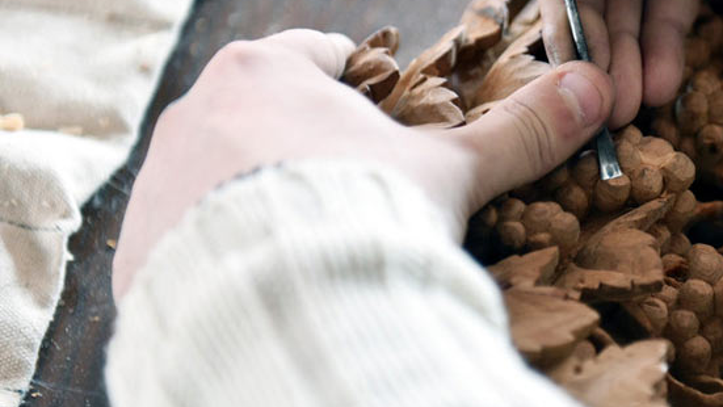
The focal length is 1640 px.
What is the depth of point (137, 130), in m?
0.639
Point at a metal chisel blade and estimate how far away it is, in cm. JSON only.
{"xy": [584, 55], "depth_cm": 52.9}
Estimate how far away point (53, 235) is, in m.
0.580
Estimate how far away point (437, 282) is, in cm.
40.5
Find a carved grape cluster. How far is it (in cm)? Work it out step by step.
Position in the image: (593, 198)
Edge pixels: (473, 230), (696, 170)
Span in pixels = sqrt((696 - 473)**2 + (230 - 170)**2) = 231 px
Actual span ~ 6.9 cm
Depth = focal length * actual span / span in pixels = 1640 * 6.9 / 231 = 49.0 cm
